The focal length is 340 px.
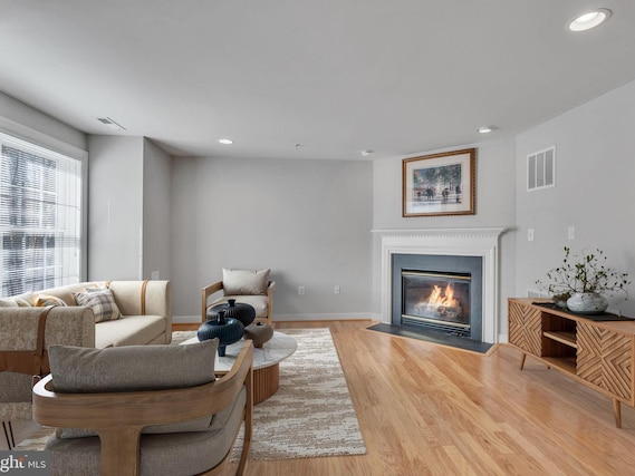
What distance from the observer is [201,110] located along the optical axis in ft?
10.4

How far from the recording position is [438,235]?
435 cm

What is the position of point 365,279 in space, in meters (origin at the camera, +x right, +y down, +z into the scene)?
(0.72, 0.61, 5.04)

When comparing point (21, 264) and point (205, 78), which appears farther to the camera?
point (21, 264)

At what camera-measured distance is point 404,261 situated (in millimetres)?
4671

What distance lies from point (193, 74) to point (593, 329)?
131 inches

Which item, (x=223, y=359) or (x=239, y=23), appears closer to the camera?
(x=239, y=23)

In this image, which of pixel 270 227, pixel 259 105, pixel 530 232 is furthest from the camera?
pixel 270 227

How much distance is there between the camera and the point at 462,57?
2133mm

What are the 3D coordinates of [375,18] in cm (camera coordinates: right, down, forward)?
(31, -115, 177)

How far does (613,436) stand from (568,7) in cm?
248

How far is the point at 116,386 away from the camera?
122cm

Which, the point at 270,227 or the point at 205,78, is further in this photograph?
the point at 270,227

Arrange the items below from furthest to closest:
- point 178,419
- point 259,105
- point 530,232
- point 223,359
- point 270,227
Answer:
1. point 270,227
2. point 530,232
3. point 259,105
4. point 223,359
5. point 178,419

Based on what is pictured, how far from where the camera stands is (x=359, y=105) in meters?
2.95

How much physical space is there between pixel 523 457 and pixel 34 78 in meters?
4.10

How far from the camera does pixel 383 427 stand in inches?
85.4

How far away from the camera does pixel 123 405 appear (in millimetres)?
1173

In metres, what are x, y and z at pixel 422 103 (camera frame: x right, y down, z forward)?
(0.90, -1.15, 2.87)

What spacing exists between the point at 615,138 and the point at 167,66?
336 centimetres

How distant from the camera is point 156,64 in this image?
2.32 metres

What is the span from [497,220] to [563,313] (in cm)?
159

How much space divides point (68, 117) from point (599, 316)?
495cm
